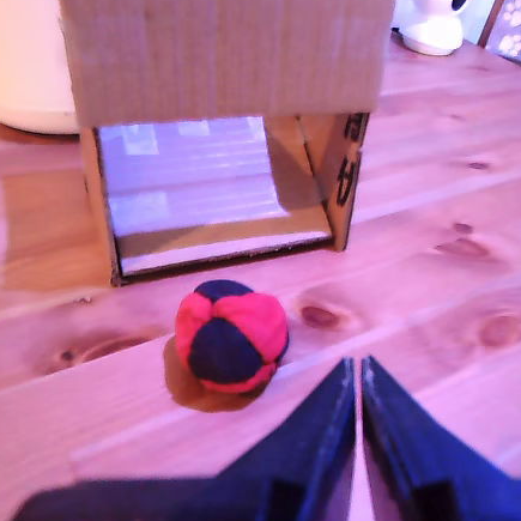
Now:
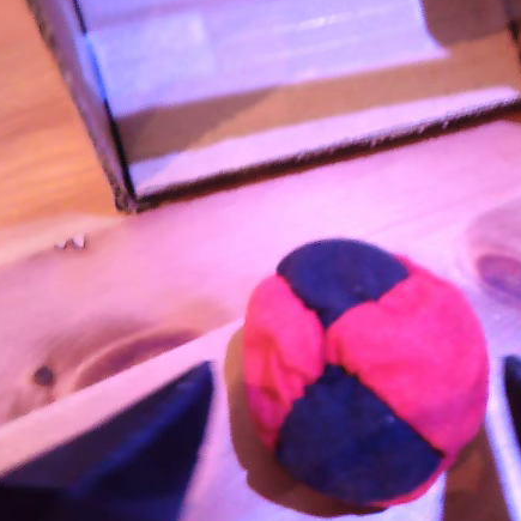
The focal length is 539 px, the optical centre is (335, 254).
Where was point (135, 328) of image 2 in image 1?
[116, 336]
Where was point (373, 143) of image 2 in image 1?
[251, 254]
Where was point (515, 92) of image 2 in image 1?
[325, 233]
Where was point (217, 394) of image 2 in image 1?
[159, 363]
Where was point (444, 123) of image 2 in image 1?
[289, 247]
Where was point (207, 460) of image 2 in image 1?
[153, 389]
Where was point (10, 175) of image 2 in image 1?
[49, 268]
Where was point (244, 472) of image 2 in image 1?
[171, 394]
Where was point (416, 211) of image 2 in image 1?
[272, 287]
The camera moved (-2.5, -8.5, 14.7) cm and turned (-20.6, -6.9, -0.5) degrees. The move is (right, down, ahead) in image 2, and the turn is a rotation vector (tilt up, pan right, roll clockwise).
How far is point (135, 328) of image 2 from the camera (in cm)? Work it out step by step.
In image 1: (116, 336)
Lens distortion: small
With the camera's turn undone = (116, 336) rotated by (20.6, 6.9, 0.5) degrees = (187, 139)
Disparity in y = 139 - 328 = -189 px
Pixels from centre = 139 - 254 = -115 px
Depth = (focal length * move down - pixels from centre * move ahead) / disparity = (539 * (-8.5) - (-115) * 14.7) / (-189) = (-4581.5 - (-1690.5)) / (-189) = -2891 / (-189) = 15.3 cm
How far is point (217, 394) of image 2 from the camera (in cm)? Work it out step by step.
In image 1: (159, 363)
Lens distortion: small
With the camera's turn undone = (159, 363) rotated by (20.6, 6.9, 0.5) degrees = (230, 165)
Disparity in y = 165 - 394 = -229 px
Pixels from centre = 165 - 254 = -89 px
Depth = (focal length * move down - pixels from centre * move ahead) / disparity = (539 * (-8.5) - (-89) * 14.7) / (-229) = (-4581.5 - (-1308.3)) / (-229) = -3273.2 / (-229) = 14.3 cm
